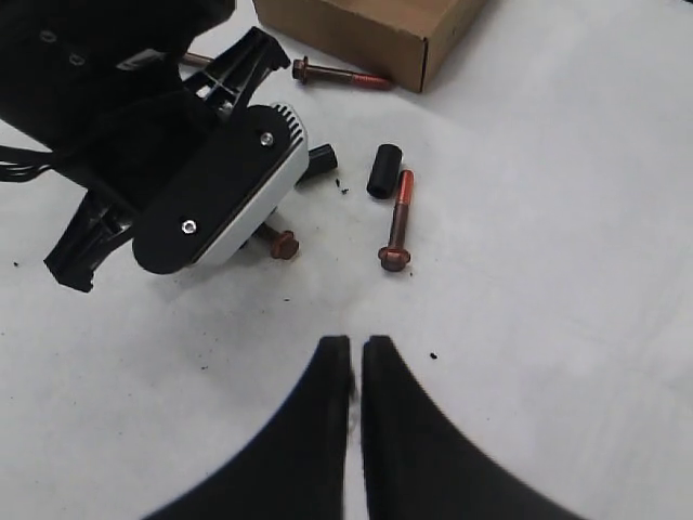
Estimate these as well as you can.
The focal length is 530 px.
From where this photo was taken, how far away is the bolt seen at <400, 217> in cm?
34.5 cm
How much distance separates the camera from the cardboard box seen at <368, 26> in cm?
36.4 cm
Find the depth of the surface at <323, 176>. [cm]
37.2 cm
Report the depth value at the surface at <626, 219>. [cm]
34.9 cm
